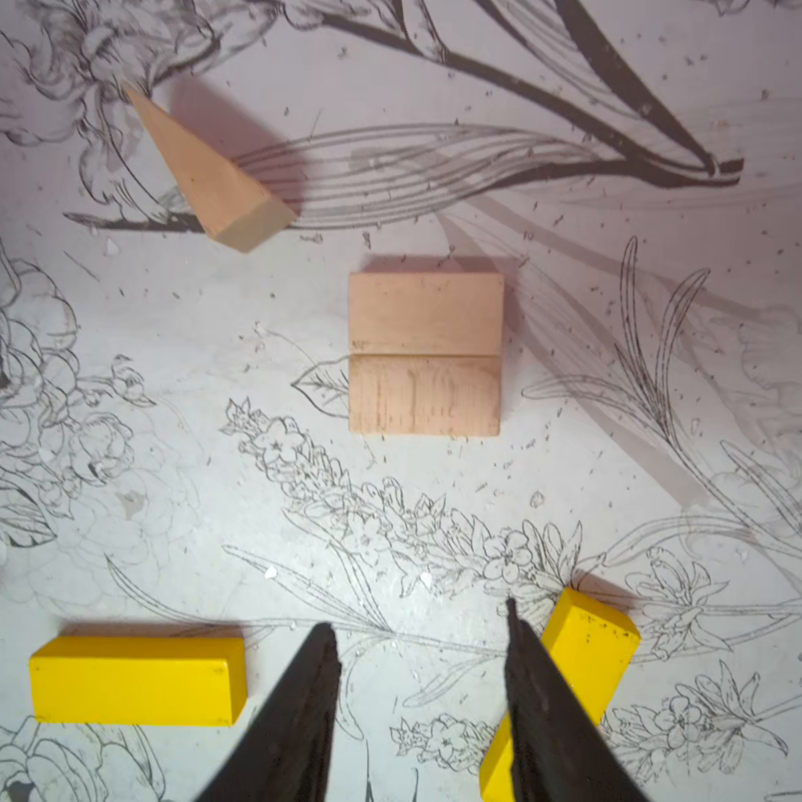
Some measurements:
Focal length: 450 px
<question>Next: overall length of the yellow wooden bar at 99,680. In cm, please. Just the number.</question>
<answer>9.4</answer>
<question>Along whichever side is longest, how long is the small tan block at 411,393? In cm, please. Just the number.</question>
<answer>5.9</answer>
